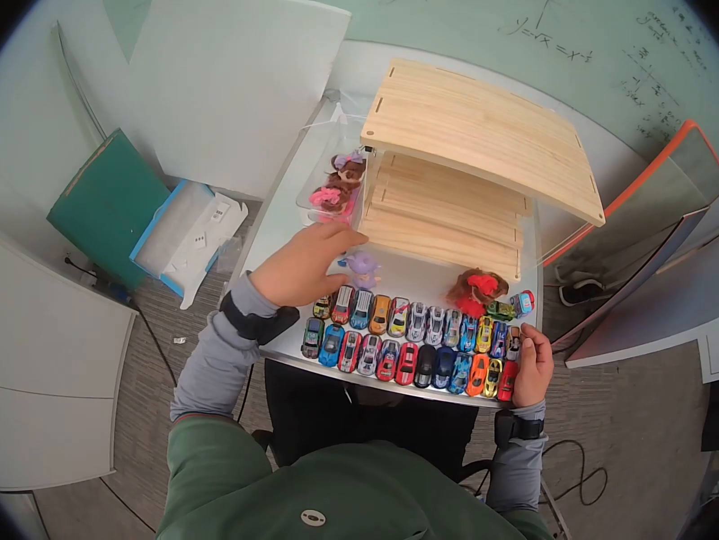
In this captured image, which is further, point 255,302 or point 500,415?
point 500,415

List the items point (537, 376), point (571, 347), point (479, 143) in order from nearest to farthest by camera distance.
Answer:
point (479, 143) < point (537, 376) < point (571, 347)

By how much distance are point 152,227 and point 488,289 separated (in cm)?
139.9

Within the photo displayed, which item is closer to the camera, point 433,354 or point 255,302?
point 255,302

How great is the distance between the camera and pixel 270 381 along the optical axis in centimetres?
53.4

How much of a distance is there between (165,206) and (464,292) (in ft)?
4.461

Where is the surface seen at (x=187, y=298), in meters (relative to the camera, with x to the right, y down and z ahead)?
(-0.806, 0.127, 1.109)

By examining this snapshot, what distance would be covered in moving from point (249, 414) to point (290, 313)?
0.876 m

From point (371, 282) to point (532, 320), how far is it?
32.3 cm

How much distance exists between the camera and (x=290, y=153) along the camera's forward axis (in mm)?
572

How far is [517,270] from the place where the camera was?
0.475 metres

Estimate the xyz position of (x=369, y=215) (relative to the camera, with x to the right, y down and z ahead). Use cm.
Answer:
(1.9, -10.2, 50.8)

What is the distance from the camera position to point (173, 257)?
1.183m

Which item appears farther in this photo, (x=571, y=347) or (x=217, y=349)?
(x=571, y=347)

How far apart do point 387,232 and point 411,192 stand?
3.36 inches

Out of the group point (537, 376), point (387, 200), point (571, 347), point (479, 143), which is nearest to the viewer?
point (479, 143)

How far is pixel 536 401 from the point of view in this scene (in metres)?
0.344

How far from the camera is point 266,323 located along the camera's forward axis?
1.087 ft

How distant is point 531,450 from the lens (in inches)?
12.50

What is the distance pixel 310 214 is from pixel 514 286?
0.397 metres

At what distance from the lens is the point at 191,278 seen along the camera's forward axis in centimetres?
115.0

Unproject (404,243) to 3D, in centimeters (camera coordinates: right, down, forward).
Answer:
(8.1, -4.7, 49.2)

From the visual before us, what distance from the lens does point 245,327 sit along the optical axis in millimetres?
298
